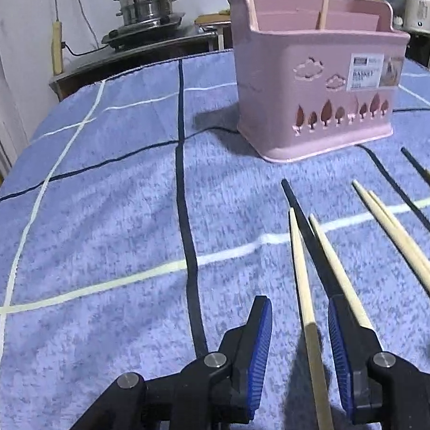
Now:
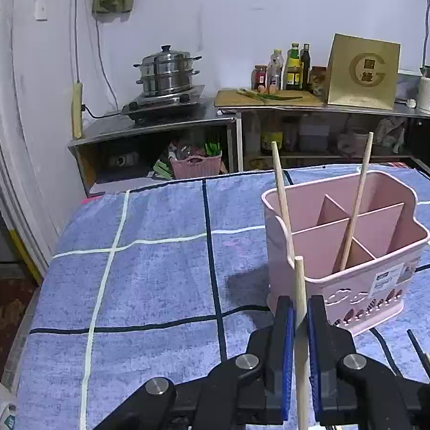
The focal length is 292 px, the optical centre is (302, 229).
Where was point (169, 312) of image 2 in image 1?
[129, 147]
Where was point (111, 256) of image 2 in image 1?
[81, 126]
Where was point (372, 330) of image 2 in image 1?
[359, 145]
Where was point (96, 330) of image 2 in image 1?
[51, 179]
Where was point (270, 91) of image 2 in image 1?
hidden
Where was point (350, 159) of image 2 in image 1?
hidden
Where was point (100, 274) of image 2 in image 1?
[67, 141]
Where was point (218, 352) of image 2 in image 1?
[174, 162]
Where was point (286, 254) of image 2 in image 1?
[249, 25]
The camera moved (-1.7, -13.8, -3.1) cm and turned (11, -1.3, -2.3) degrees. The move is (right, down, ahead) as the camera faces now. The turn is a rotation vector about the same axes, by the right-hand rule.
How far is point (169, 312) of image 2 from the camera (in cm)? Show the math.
Match in image 1: (129, 147)
Lens distortion: too large to triangulate
Estimated depth: about 30.3 cm
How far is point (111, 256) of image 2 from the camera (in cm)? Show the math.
Match in image 1: (81, 126)
Lens distortion: too large to triangulate
Estimated depth: about 36.7 cm
